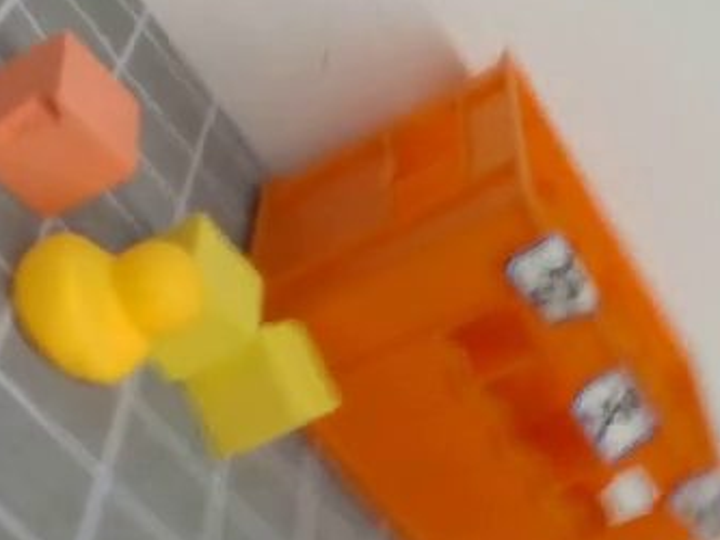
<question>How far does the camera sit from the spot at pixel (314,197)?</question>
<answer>Roughly 22.1 in.</answer>
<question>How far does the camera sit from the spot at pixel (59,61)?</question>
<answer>Roughly 16.5 in.</answer>
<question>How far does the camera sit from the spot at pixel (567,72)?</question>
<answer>Roughly 23.6 in.</answer>
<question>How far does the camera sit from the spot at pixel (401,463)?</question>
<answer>Roughly 21.0 in.</answer>
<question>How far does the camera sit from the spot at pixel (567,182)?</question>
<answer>Roughly 24.3 in.</answer>
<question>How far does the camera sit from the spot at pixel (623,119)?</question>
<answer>Roughly 24.0 in.</answer>
